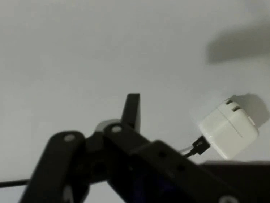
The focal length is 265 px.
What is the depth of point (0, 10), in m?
0.188
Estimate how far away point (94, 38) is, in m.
0.218
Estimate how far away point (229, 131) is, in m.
0.275
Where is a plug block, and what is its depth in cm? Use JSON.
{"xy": [229, 128], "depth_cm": 27.5}
